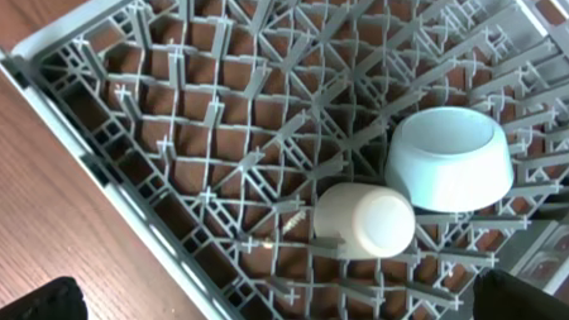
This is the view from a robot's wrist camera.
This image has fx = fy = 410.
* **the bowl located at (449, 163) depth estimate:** 36.3 centimeters
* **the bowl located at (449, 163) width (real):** 11.0 centimeters
